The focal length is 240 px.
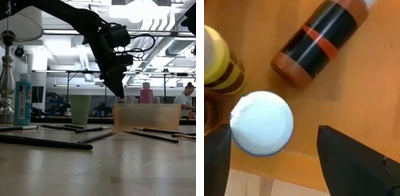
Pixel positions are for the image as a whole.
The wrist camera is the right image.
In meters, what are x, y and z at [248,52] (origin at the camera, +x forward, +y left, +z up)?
(0.204, 0.047, 0.039)

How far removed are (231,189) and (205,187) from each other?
0.141 metres

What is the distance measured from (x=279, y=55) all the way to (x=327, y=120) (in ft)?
0.218

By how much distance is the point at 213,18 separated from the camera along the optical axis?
206 mm

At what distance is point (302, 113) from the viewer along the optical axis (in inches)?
7.92

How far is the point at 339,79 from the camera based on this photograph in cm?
20.5

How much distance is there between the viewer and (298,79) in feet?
0.568

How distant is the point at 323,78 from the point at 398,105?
0.197 ft

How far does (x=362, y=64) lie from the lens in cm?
20.6

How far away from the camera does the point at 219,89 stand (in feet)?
0.535

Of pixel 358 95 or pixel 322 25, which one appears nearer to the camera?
pixel 322 25

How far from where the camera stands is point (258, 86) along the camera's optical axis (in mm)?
202

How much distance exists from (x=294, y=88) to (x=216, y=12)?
9.9cm

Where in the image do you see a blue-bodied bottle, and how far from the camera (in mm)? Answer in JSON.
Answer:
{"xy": [262, 123], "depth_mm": 99}

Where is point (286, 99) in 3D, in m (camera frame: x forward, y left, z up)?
(0.202, 0.013, -0.001)

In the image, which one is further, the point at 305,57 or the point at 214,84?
the point at 305,57

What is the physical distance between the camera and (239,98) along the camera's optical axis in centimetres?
20.0
